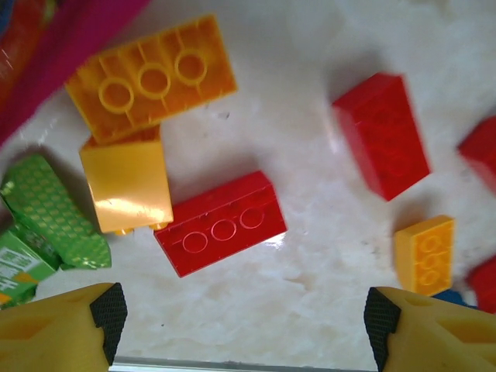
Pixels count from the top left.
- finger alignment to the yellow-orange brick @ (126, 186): left: 0.050 m; up: 0.017 m
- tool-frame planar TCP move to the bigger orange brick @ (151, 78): left: 0.038 m; up: 0.058 m
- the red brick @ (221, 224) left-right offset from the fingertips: left: 0.012 m
